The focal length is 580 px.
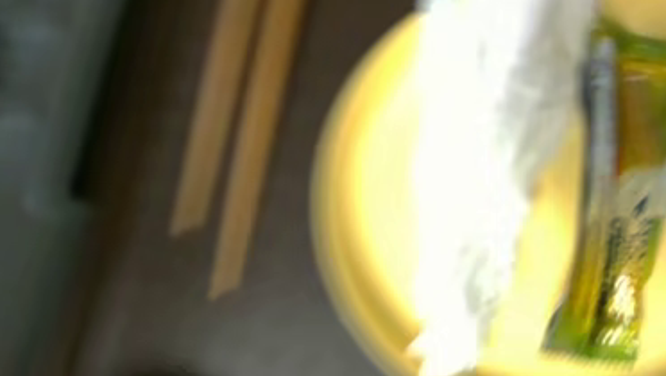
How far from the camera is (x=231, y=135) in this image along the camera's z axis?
0.281 meters

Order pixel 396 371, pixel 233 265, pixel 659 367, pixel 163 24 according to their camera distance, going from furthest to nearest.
1. pixel 163 24
2. pixel 233 265
3. pixel 396 371
4. pixel 659 367

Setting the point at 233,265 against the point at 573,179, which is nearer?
the point at 573,179

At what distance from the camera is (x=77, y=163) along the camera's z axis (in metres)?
0.287

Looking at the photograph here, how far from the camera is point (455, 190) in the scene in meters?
0.251

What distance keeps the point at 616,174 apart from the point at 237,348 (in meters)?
0.181

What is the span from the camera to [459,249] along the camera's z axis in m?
0.247

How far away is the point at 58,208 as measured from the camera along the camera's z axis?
28.2cm

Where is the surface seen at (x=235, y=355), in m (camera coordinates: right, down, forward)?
(-0.045, 0.078, 0.267)

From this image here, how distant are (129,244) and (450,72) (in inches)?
6.79

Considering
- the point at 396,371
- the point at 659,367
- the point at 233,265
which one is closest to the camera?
the point at 659,367

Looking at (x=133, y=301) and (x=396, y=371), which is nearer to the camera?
(x=396, y=371)

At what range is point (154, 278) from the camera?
0.926 feet

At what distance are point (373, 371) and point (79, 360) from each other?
5.82 inches

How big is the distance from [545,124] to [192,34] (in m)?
0.172

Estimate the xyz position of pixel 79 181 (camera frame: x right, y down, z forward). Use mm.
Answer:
(-124, -3, 290)

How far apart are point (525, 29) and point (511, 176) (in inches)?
2.33

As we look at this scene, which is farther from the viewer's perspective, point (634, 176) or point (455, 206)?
point (455, 206)

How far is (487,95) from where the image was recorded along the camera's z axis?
0.808 feet

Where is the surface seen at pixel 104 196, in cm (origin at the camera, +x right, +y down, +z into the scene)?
(-11.2, 0.4, 29.1)

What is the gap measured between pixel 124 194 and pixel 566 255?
209 millimetres

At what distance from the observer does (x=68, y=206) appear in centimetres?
28.7

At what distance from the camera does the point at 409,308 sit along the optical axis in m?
0.248
